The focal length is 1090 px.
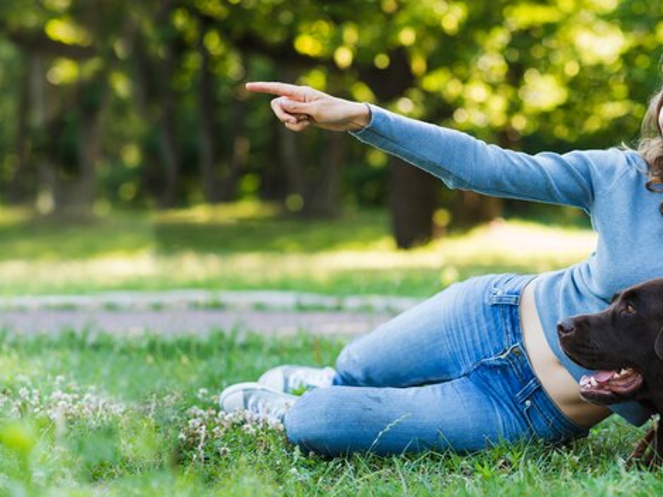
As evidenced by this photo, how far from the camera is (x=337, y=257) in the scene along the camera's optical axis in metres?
18.3

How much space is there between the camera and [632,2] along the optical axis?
1360 cm

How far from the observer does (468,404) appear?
13.7 ft

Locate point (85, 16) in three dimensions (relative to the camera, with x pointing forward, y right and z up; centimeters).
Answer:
(2155, -484, 458)

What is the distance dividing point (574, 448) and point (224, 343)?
10.9 ft

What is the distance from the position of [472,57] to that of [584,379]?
13.4m

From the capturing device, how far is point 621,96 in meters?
16.1

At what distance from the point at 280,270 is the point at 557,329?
36.3ft

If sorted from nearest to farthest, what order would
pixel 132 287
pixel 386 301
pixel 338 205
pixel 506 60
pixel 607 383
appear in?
pixel 607 383
pixel 386 301
pixel 132 287
pixel 506 60
pixel 338 205

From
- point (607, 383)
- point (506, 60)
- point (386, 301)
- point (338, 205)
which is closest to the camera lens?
point (607, 383)

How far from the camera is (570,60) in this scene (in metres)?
17.0

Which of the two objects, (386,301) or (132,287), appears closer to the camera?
(386,301)

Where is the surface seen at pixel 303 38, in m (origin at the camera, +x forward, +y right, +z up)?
(19.62, -0.51, 3.78)

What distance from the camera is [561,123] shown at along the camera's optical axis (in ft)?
58.8

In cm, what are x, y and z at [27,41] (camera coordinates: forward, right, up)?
(2110, -585, 399)

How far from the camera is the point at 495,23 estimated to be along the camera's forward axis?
56.8 feet

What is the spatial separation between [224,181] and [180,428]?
30.7 meters

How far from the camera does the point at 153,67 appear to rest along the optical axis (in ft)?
87.8

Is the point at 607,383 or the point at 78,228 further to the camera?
the point at 78,228

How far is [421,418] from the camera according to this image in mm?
4108

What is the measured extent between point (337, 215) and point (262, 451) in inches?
920

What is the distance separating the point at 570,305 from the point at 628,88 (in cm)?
1216

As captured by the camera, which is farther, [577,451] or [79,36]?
[79,36]
